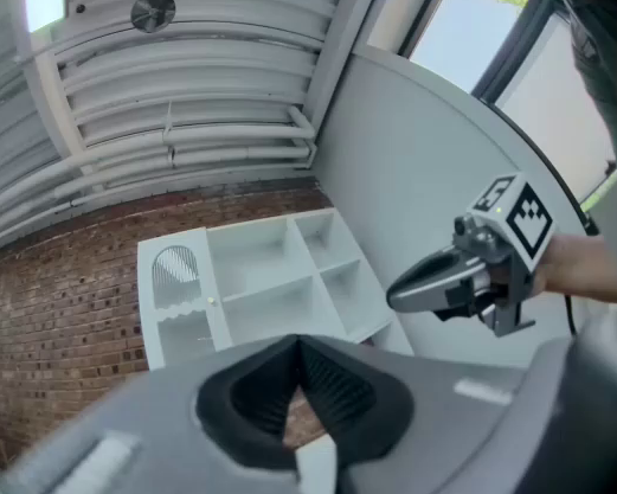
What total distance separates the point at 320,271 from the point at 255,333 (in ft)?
1.379

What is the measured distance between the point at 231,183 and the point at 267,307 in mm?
966

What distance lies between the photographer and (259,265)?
3.062 ft

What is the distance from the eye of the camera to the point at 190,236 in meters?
0.634

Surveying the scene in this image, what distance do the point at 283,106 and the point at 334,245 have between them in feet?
3.918

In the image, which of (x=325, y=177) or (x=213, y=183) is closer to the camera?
(x=213, y=183)

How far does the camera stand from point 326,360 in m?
0.083

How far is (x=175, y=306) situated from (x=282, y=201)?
100.4cm

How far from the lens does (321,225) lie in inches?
41.76

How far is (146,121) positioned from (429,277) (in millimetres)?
1630

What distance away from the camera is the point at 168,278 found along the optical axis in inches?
21.18

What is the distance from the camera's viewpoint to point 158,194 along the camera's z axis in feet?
3.231

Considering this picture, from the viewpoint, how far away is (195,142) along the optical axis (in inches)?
35.28

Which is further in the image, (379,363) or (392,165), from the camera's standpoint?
(392,165)

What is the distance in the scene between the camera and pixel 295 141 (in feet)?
4.244

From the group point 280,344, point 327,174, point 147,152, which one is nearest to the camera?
point 280,344

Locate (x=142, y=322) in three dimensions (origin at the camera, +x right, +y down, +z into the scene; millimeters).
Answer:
(-553, 262, 428)

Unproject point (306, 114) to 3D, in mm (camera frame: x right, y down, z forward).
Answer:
(4, -1055, 1238)

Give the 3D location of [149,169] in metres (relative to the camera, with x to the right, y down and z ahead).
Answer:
(-0.938, -0.474, 0.781)

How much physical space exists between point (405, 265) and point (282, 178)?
3.721ft

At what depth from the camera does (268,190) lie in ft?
4.321

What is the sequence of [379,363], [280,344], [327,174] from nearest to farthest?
1. [379,363]
2. [280,344]
3. [327,174]
